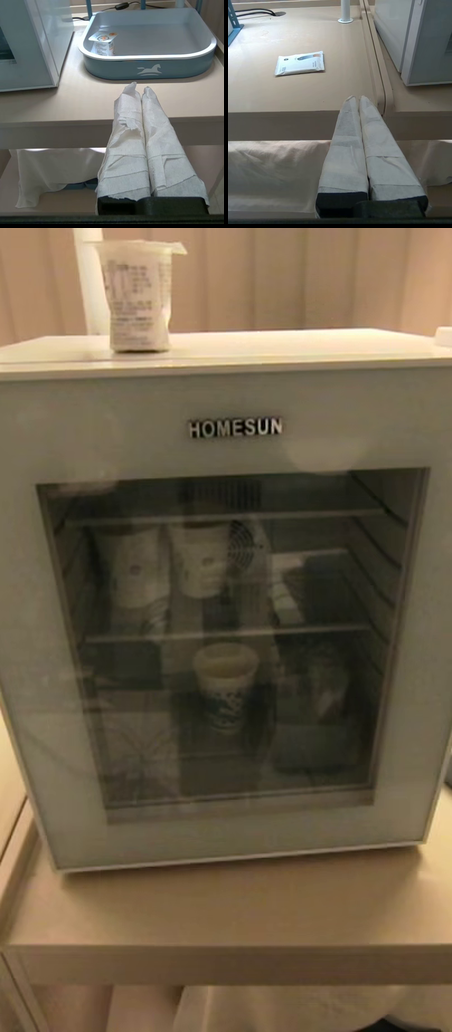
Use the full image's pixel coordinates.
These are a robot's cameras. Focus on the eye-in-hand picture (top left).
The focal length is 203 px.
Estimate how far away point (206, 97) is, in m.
0.43
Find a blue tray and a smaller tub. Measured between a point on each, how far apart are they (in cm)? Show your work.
Blue tray: pixel (153, 66), depth ≈ 46.5 cm
Smaller tub: pixel (104, 44), depth ≈ 50.8 cm
Gap across the image ≈ 13.4 cm
Depth gap = 50.8 - 46.5 = 4.3 cm
Distance = sqrt(gap across the image^2 + depth gap^2) = sqrt(13.4^2 + 4.3^2) = 14.1 cm
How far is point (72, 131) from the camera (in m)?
0.42
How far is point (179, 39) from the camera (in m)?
0.64
